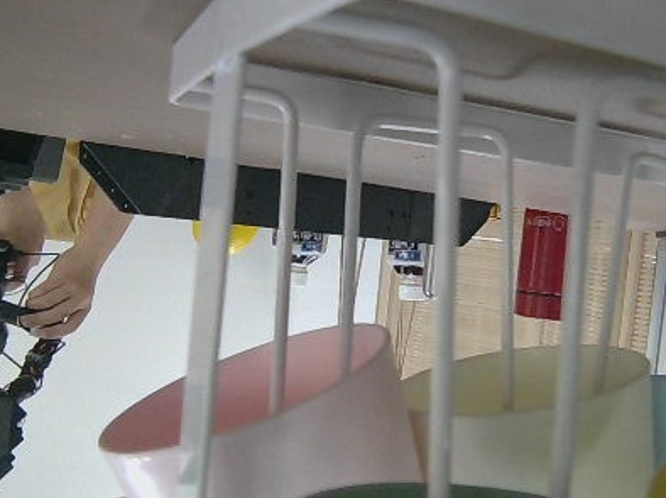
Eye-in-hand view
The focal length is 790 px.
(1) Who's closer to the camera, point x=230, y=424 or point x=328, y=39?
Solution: Point x=328, y=39.
